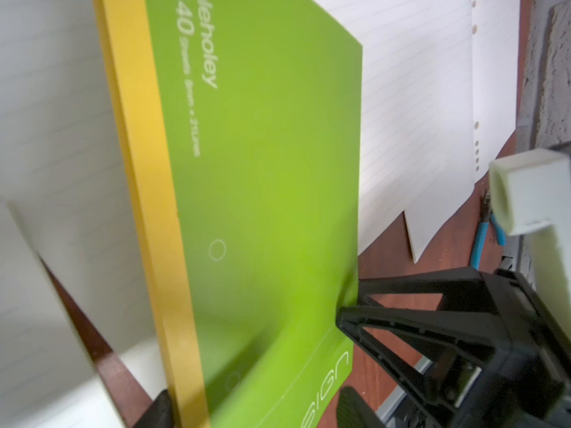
What's the left-right and up-down distance between where the gripper is pointing and the green cover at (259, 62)? In inches, please. Roughly is fine. Reply in plain English.
About 0 in to the left and 4 in up.
